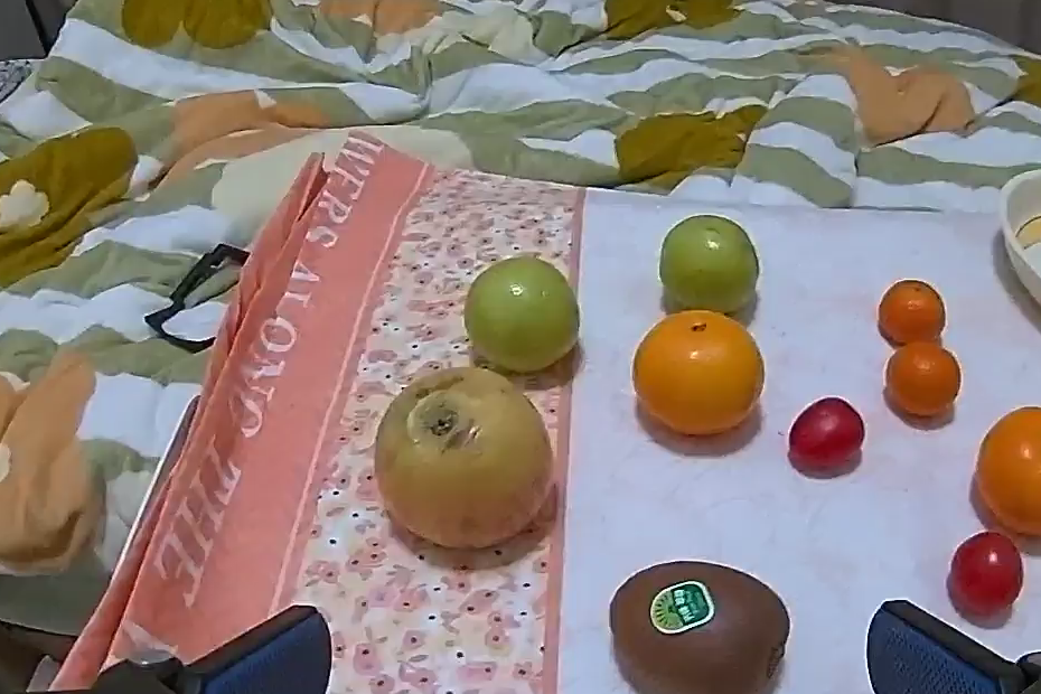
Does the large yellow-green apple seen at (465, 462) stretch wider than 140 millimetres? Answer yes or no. No.
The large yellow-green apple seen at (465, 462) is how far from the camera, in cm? 30.3 centimetres.
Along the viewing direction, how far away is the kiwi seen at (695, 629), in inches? 10.6 inches.
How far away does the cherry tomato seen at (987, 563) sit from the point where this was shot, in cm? 30.3 centimetres.
